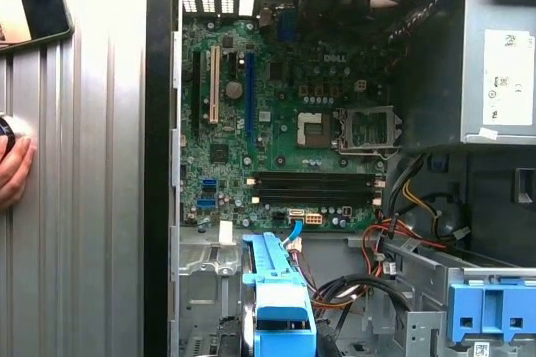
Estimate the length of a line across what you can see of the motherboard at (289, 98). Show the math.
True size ~ 22.7 cm
Opposite edges: (288, 227), (291, 29)
Size in pixels = sqrt((291 - 288)**2 + (227 - 29)**2) = 198 px
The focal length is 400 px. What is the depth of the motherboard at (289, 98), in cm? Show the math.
Depth = focal length * true size / size in pixels = 400 * 22.7 / 198 = 45.9 cm
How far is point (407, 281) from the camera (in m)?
0.403
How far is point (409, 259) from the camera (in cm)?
40.0
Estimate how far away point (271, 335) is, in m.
0.136
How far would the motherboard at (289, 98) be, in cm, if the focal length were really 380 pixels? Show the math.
Depth = focal length * true size / size in pixels = 380 * 22.7 / 198 = 43.6 cm
